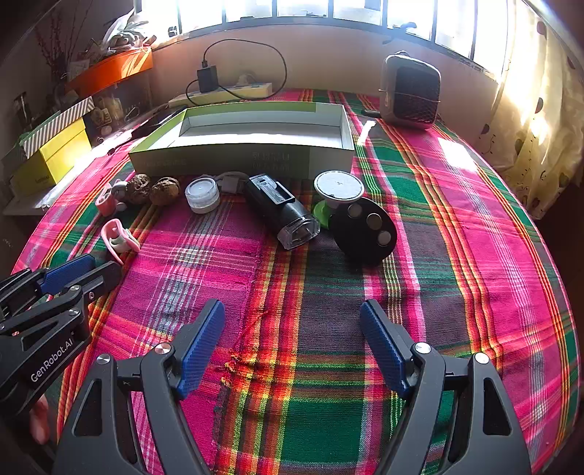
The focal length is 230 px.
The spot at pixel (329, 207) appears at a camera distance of 15.1 cm.
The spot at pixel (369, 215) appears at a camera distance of 13.2 cm.
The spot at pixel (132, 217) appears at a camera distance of 17.4 cm.
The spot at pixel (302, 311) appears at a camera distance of 12.1 cm.
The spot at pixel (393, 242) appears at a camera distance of 13.7 cm.
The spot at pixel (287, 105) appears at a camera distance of 26.7 cm.
